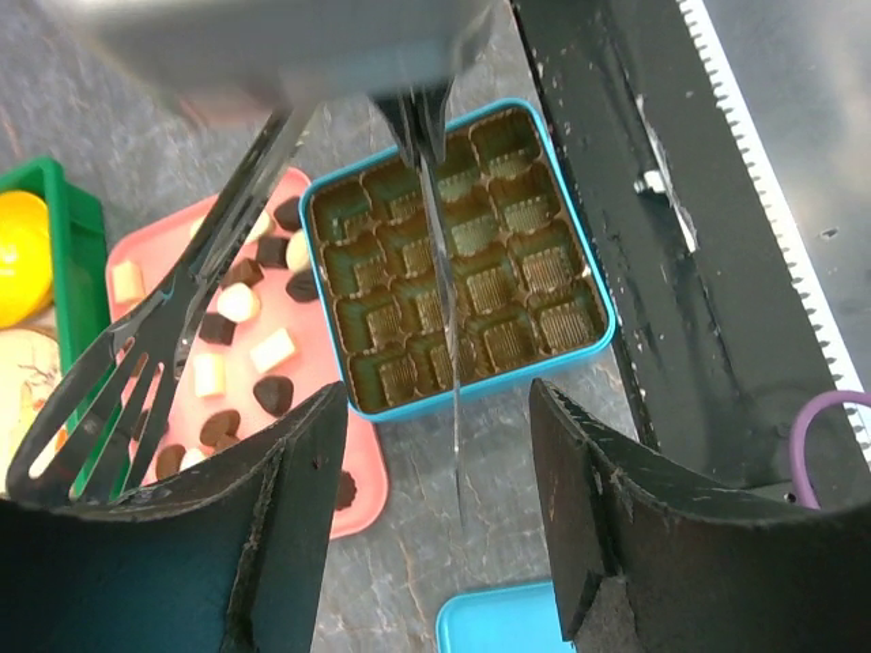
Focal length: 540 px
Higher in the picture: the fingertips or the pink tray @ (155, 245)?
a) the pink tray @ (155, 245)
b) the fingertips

a

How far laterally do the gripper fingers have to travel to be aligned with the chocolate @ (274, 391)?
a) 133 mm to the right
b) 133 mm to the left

b

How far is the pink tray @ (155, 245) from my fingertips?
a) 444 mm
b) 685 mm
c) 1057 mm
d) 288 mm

a

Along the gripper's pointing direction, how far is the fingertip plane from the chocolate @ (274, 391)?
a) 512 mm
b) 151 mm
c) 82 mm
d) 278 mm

b

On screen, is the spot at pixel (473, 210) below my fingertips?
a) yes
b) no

b

